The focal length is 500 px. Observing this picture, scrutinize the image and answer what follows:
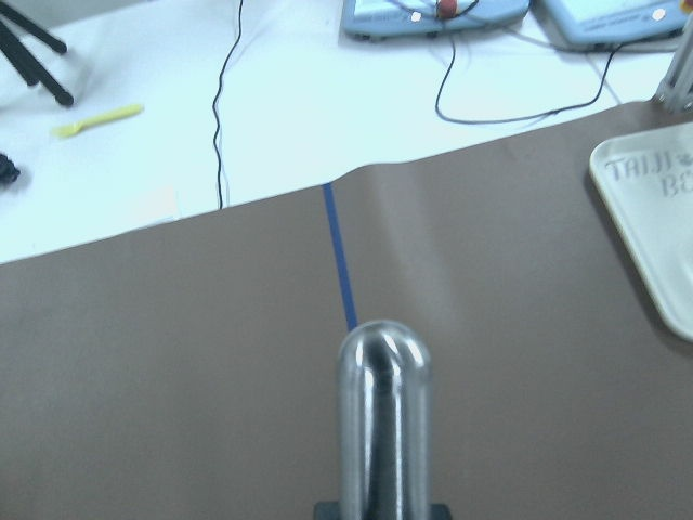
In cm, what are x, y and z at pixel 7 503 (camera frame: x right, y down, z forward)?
(-31.4, 22.2, 46.1)

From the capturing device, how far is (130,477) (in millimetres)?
453

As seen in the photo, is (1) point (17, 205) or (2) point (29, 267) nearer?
(2) point (29, 267)

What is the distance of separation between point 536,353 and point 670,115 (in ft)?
1.13

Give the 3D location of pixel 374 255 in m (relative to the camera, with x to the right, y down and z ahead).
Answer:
(0.029, -0.008, 0.543)

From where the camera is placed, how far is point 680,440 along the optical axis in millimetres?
382

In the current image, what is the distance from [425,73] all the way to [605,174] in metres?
0.43

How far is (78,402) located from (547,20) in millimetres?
923

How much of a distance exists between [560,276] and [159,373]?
40.6 cm

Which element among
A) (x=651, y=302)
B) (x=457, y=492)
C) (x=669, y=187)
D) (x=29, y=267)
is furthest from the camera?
(x=29, y=267)

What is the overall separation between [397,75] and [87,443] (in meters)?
0.72

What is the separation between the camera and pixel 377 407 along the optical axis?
10.1cm

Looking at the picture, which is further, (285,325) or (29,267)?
(29,267)

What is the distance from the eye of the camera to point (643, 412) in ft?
1.31

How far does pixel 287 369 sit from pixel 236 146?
0.49 m

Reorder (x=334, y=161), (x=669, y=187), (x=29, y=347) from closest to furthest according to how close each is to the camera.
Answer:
1. (x=669, y=187)
2. (x=29, y=347)
3. (x=334, y=161)

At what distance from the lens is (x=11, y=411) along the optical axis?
0.52 metres

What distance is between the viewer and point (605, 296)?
0.46 metres

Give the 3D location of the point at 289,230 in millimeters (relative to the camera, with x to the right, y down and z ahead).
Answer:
(-66, -38, 584)

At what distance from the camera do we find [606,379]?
41.8cm

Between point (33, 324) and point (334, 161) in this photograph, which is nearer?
point (33, 324)

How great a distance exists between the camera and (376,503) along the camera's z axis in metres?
0.10

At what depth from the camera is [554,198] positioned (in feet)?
1.75
